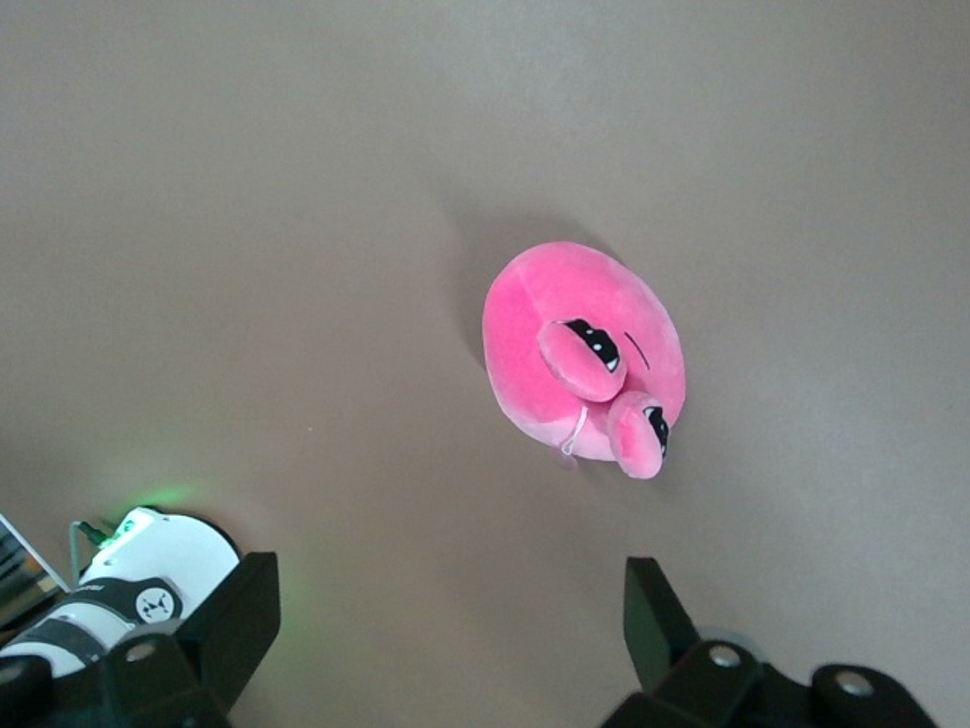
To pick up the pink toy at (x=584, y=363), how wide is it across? 6.7 inches
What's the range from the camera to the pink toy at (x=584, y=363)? 14.3 inches
